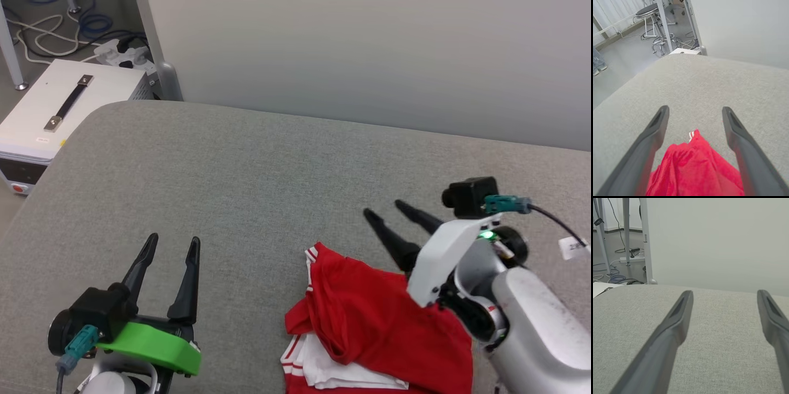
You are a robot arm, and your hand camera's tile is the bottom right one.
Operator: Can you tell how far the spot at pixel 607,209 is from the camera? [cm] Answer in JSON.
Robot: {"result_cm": 261.2}
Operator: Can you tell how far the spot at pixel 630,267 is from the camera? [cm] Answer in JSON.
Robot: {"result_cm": 163.5}
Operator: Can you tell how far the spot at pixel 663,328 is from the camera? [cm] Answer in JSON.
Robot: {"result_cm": 8.0}
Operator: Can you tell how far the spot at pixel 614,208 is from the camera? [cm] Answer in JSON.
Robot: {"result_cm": 266.3}
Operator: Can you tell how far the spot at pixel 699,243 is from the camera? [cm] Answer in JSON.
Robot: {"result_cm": 68.4}
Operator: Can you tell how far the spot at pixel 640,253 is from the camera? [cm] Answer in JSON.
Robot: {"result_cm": 188.2}
